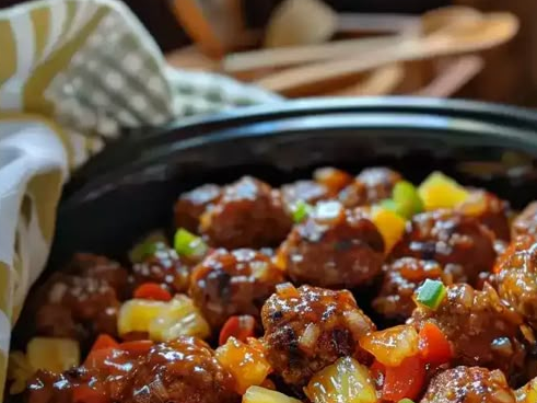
Query: Depth comparison between the wooden spoon located at (403,53) and the food in pot located at (352,348): which is farther?
Result: The wooden spoon.
Query: What's the distance between the food in pot located at (352,348) and the wooden spoon located at (403,53)? A rough figure will do.
Result: 358 mm.
